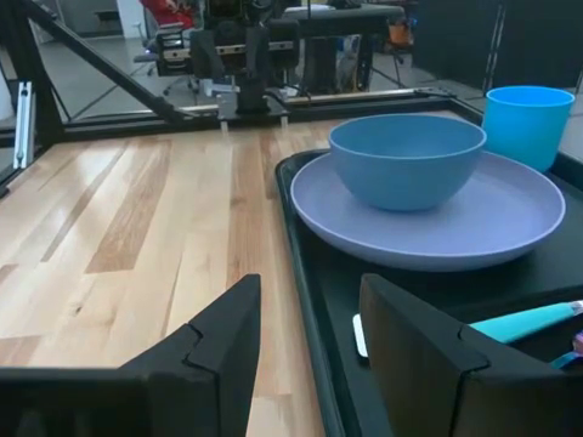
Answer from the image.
1. farther from camera: point (x=54, y=302) or point (x=24, y=91)?
The farther one is point (x=24, y=91).
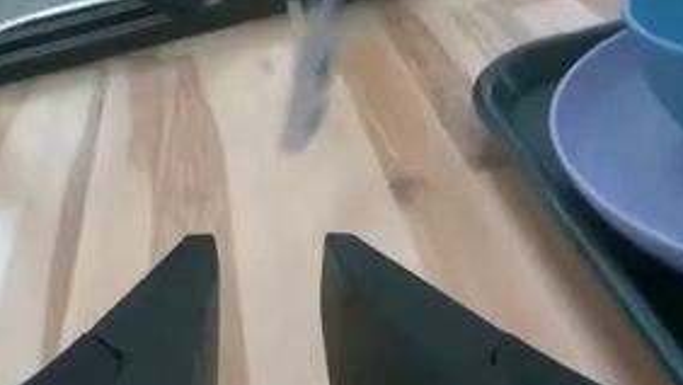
2. farther from camera: point (x=71, y=175) or point (x=575, y=330)?
The farther one is point (x=71, y=175).
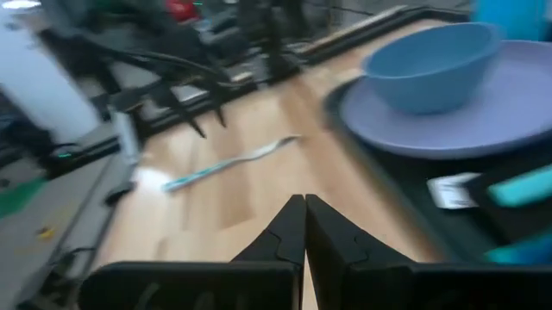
3. farther from camera: point (x=426, y=259) or point (x=244, y=239)?
The farther one is point (x=244, y=239).
